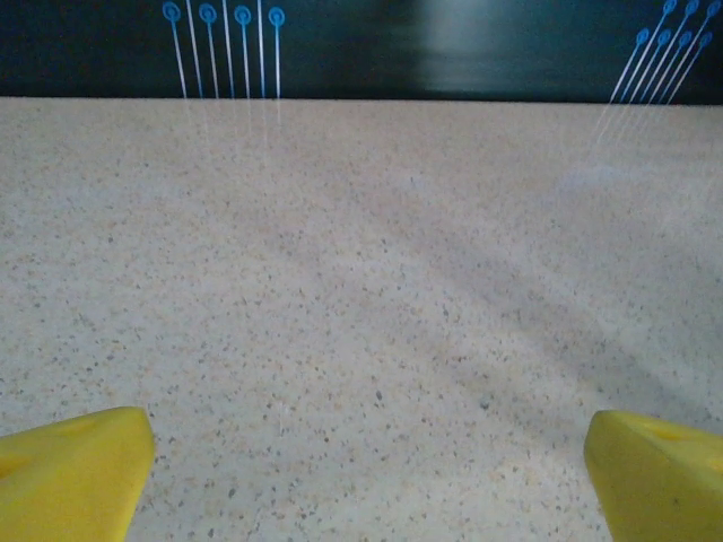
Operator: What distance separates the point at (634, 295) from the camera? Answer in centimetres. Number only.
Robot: 35.1
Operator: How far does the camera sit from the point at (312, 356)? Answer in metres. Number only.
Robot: 0.279
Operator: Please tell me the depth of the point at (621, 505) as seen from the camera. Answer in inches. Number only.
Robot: 3.2
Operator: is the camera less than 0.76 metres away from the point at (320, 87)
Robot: yes
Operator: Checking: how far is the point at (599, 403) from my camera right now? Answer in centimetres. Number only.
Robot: 27.5
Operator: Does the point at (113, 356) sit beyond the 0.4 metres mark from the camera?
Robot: no
